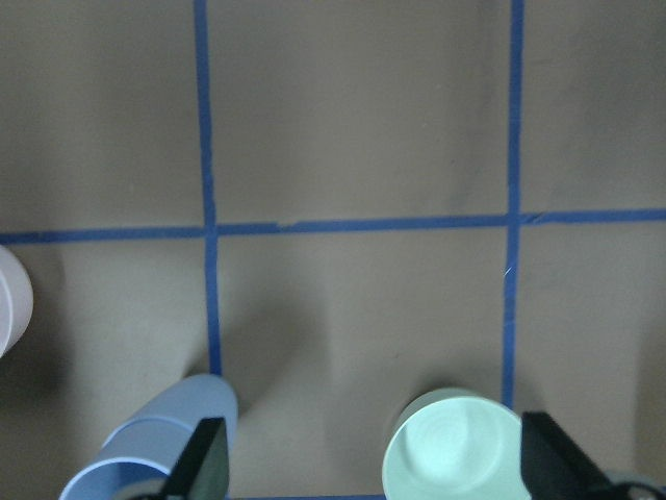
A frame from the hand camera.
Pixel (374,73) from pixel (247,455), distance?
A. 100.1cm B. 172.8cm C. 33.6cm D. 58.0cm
C
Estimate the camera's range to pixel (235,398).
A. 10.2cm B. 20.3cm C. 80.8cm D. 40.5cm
D
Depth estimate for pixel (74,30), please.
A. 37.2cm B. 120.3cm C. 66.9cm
A
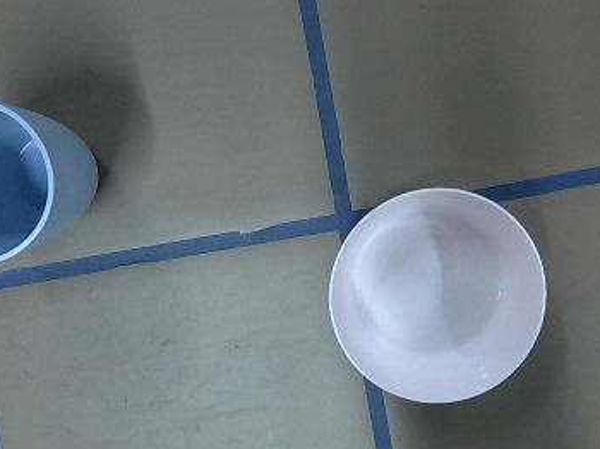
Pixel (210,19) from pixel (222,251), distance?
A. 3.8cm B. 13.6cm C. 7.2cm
B
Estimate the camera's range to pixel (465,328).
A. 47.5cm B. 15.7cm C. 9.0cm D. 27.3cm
A
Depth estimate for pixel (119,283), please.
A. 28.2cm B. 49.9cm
B
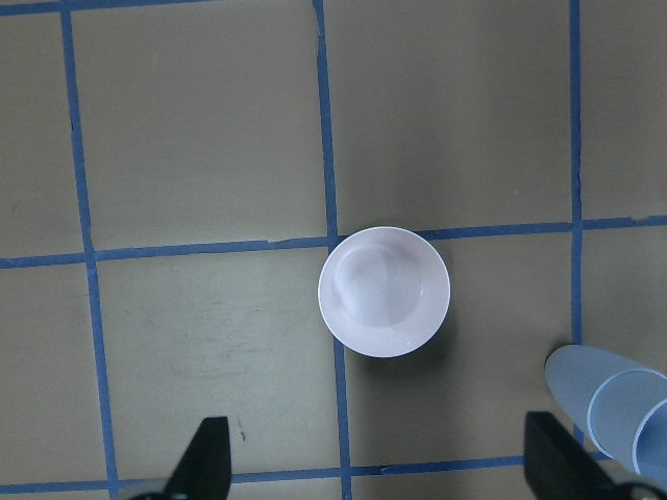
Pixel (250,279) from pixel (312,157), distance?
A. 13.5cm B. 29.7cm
A
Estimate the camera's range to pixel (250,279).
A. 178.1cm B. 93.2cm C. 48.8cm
C
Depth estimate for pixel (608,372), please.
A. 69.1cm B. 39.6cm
B
